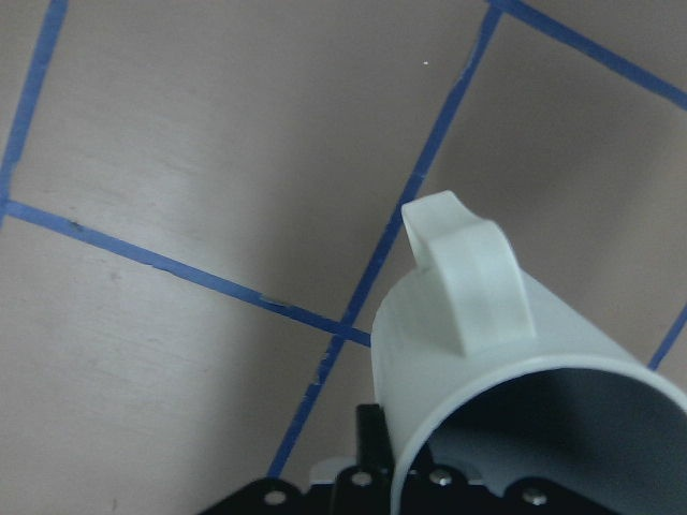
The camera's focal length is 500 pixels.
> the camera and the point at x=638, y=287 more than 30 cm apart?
yes
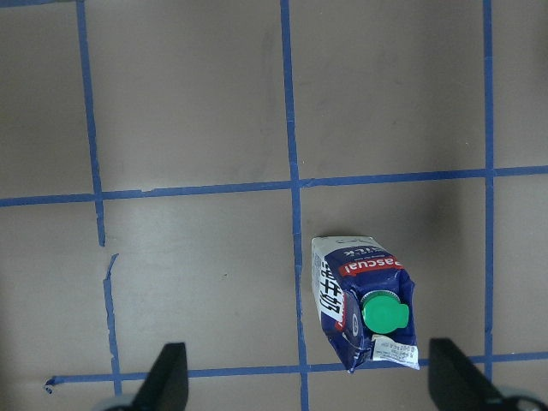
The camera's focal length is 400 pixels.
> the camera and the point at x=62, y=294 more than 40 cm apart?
yes
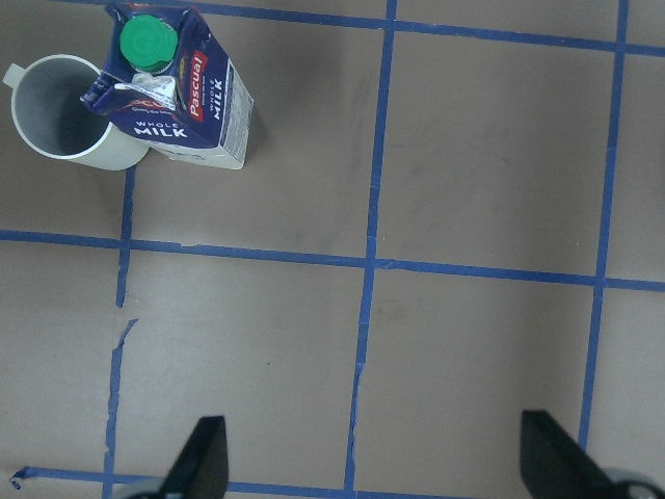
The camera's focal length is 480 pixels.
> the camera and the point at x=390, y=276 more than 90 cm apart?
no
